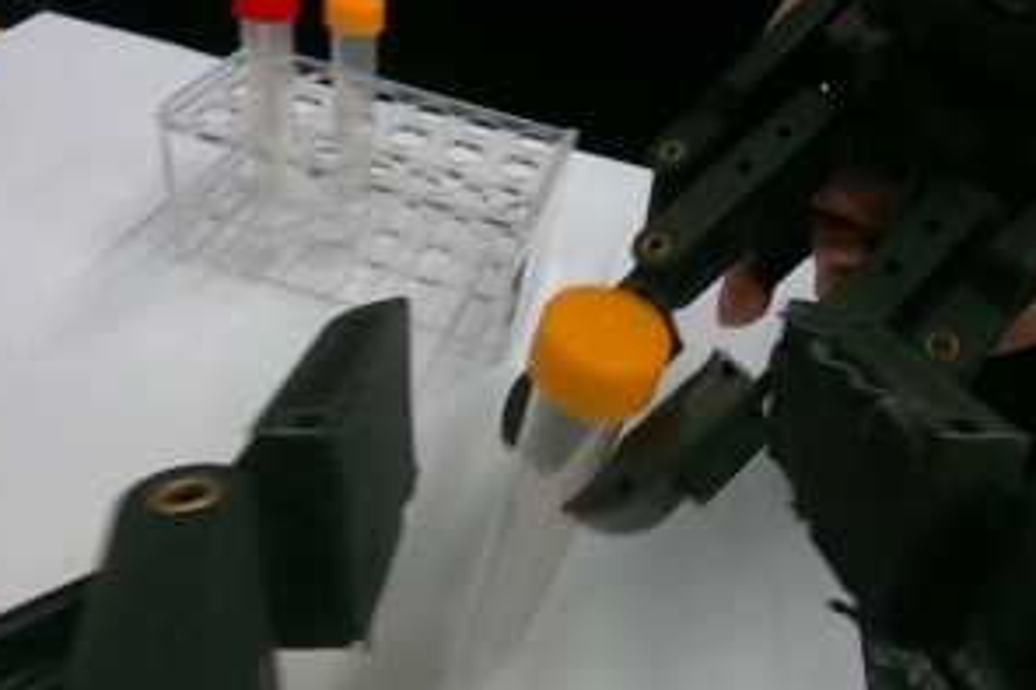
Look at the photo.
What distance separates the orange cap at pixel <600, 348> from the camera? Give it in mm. That's 117 mm.
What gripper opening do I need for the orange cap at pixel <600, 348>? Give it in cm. 2.0 cm
